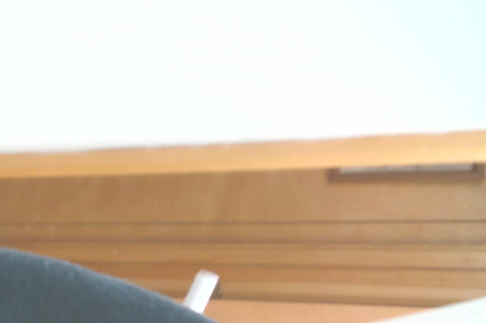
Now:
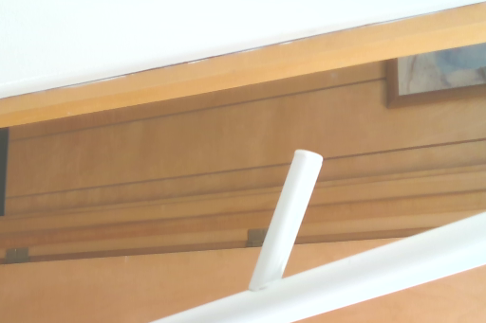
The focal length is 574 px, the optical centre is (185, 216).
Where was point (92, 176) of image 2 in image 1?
[50, 213]
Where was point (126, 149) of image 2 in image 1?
[86, 190]
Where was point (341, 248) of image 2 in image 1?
[275, 308]
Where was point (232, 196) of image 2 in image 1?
[181, 247]
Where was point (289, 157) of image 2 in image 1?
[237, 217]
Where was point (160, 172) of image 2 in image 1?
[116, 217]
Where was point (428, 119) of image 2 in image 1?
[364, 198]
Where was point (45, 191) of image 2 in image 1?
[1, 222]
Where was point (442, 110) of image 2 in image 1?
[377, 191]
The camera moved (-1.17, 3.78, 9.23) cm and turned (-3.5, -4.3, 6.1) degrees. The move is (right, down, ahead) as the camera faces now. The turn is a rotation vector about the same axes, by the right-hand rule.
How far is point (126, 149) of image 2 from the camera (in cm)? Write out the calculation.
In image 1: (86, 190)
Lens distortion: small
With the camera's turn undone = (86, 190) rotated by (3.5, 4.3, -6.1) degrees = (125, 164)
Parallax in y = 164 - 149 = 15 px
Pixels from centre = 164 - 216 = -52 px
Depth = (focal length · move down - pixels from centre · move ahead) / parallax = (574 · 3.78 - (-52) · 9.23) / 15 = (2169.72 - (-479.96)) / 15 = 2649.68 / 15 = 176.6 cm
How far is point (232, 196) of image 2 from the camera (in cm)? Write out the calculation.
In image 1: (181, 247)
Lens distortion: small
With the camera's turn undone = (181, 247) rotated by (3.5, 4.3, -6.1) degrees = (226, 210)
Parallax in y = 210 - 196 = 14 px
Pixels from centre = 210 - 216 = -6 px
Depth = (focal length · move down - pixels from centre · move ahead) / parallax = (574 · 3.78 - (-6) · 9.23) / 14 = (2169.72 - (-55.38)) / 14 = 2225.1 / 14 = 158.9 cm
